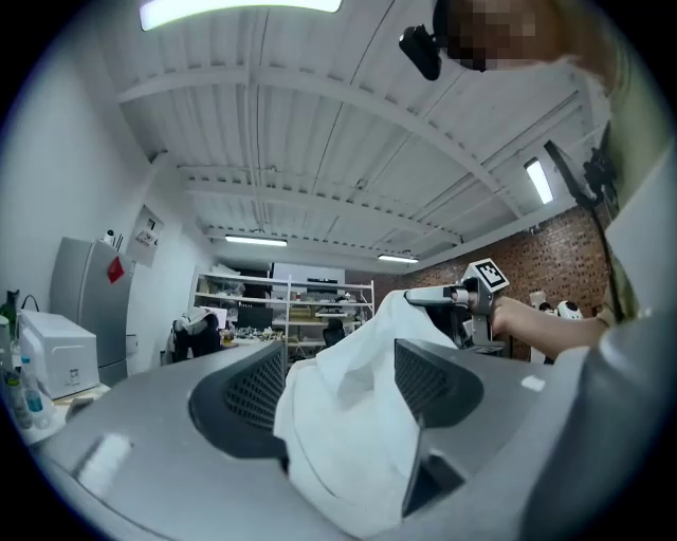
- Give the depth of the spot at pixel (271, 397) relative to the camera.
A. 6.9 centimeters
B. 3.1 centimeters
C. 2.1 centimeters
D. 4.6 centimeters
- A.
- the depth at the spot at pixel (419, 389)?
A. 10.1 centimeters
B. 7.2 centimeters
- B.
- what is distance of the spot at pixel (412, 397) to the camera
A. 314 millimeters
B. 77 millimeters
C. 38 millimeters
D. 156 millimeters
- B.
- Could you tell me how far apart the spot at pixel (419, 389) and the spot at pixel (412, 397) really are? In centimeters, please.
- 1.1 centimeters.
